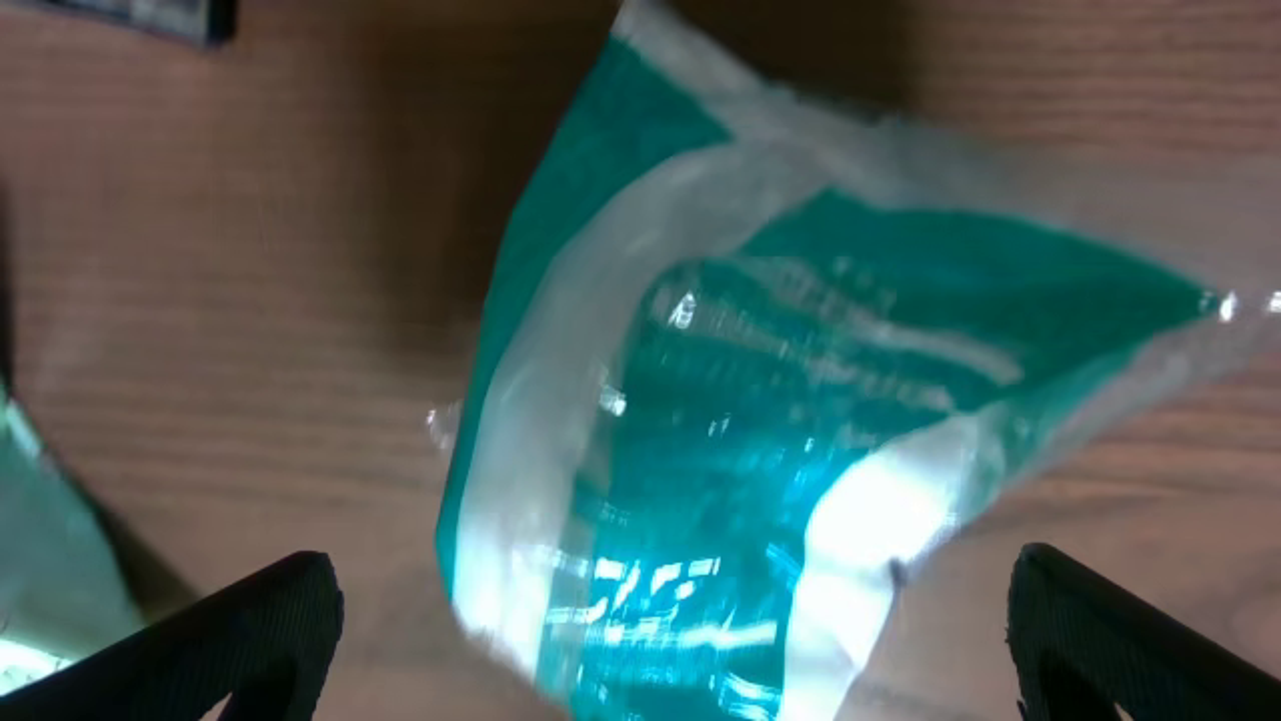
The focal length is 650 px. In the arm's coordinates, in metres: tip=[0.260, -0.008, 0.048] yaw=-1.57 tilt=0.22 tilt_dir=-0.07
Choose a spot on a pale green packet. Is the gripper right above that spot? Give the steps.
Pale green packet: at (815, 329)
Spot straight below the gripper: (637, 549)
Error right in the picture: about 0.021 m
Error up in the picture: about 0.040 m
Picture right, in the arm's axes = (cos(yaw), sin(yaw)) = (cos(-1.57), sin(-1.57)) = (0.001, -1.000)
Picture up, in the arm's axes = (-sin(yaw), cos(yaw)) = (1.000, 0.001)
Move = error right * picture right + error up * picture up = 0.021 * (0.001, -1.000) + 0.040 * (1.000, 0.001) = (0.040, -0.021) m
Target = tip + move = (0.260, -0.008) + (0.040, -0.021) = (0.300, -0.029) m
Length of the move = sqrt(0.040^2 + (-0.021)^2) = 0.045 m
Lined up (within 0.02 m)? 0.045 >= 0.02, so no
